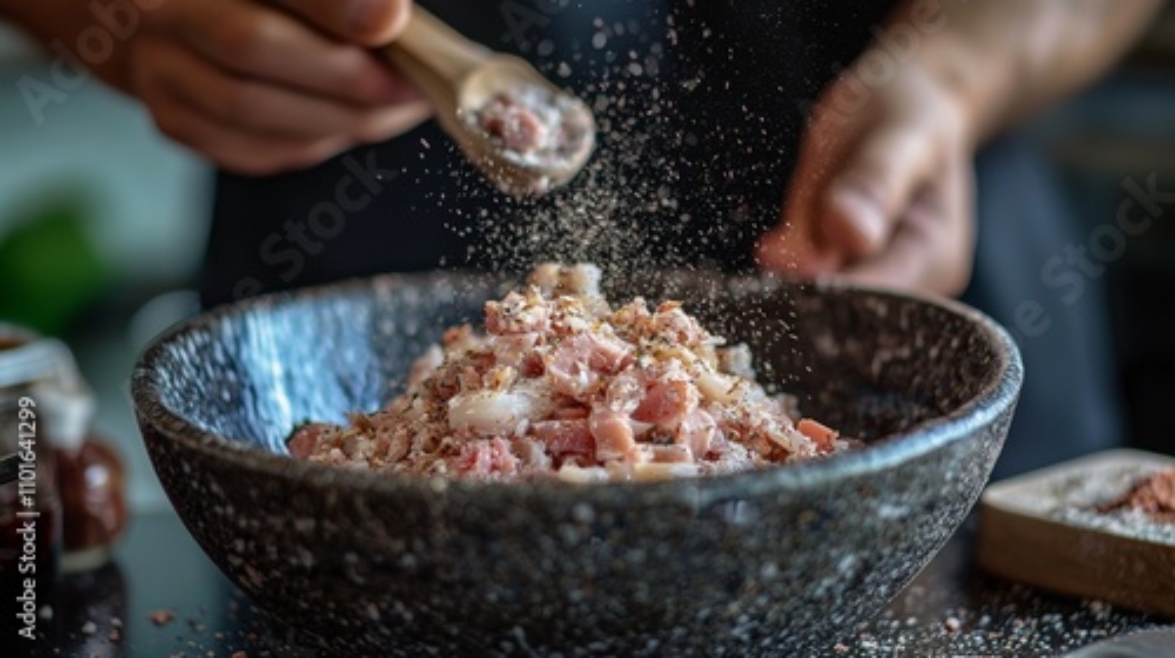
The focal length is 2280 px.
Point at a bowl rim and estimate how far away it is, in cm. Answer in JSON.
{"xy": [475, 489], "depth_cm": 62.6}
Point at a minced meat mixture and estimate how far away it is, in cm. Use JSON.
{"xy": [576, 398], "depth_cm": 71.5}
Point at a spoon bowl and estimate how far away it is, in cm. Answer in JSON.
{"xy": [497, 106], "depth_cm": 84.5}
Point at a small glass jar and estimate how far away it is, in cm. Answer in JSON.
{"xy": [83, 475], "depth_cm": 85.8}
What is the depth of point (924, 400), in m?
0.791
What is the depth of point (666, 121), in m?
0.780
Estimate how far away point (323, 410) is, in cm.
82.9
